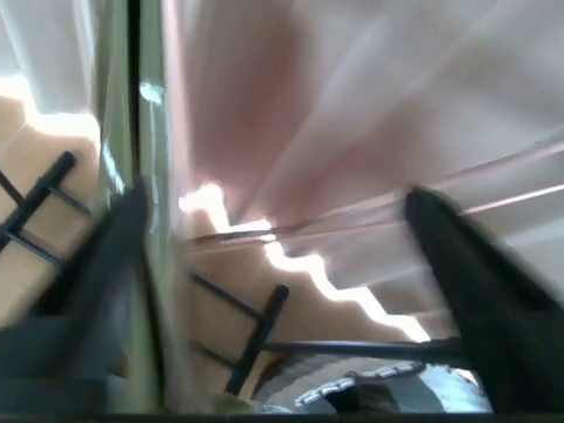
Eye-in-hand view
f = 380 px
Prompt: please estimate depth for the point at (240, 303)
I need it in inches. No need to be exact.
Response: 44 in.

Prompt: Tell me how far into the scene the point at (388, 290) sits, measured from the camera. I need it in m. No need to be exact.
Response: 1.06 m.

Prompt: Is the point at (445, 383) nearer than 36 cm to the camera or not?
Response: Nope.

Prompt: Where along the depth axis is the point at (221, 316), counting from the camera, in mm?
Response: 1096 mm.

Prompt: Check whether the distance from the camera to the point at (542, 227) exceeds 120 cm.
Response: Nope.

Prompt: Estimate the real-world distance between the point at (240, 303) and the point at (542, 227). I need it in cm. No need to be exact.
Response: 78 cm.

